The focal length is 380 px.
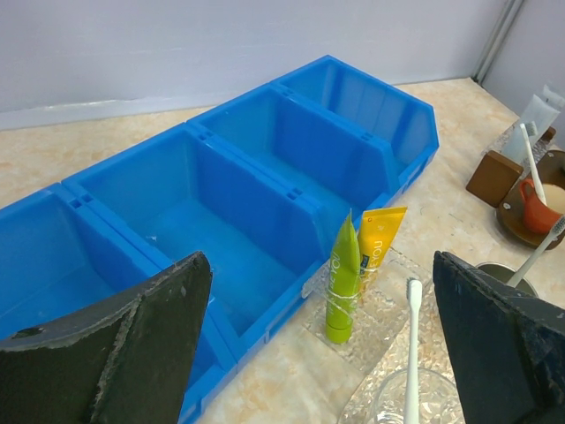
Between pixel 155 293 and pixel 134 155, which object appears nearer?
pixel 155 293

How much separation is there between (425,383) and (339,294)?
0.14 metres

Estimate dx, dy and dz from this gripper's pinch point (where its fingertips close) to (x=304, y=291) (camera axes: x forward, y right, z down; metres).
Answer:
(0.243, 0.008, 0.063)

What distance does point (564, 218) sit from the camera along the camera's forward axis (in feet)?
1.21

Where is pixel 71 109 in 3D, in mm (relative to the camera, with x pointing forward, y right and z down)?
(647, -337, -164)

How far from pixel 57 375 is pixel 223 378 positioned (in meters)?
0.29

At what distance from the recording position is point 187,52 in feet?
2.15

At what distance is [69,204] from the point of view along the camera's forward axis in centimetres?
37.1

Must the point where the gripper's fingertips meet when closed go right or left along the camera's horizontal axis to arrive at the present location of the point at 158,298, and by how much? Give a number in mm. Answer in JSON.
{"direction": "left", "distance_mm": 49}

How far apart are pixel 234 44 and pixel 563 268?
64.1 cm

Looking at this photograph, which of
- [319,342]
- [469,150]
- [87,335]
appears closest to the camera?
[87,335]

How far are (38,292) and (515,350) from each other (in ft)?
1.51

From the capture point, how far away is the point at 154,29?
0.61 meters

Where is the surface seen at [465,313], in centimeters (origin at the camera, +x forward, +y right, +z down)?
(11.0, 5.5, 3.1)

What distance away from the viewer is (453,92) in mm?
848

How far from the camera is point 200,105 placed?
0.73 m

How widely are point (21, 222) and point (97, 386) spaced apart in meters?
0.35

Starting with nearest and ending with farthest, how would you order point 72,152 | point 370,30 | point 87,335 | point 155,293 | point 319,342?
point 87,335, point 155,293, point 319,342, point 72,152, point 370,30

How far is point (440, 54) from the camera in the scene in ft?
2.85

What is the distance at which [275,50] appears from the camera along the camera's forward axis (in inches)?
28.05

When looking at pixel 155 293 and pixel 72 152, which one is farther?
pixel 72 152

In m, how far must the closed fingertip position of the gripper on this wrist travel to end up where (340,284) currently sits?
0.23

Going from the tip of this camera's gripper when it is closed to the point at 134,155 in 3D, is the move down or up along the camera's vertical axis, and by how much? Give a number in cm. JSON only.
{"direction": "up", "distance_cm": 8.1}

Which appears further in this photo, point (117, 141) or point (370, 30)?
point (370, 30)

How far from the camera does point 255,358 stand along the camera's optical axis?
399 millimetres

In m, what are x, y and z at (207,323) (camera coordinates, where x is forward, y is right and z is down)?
(0.318, -0.060, 0.091)

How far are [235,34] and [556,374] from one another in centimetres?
69.6
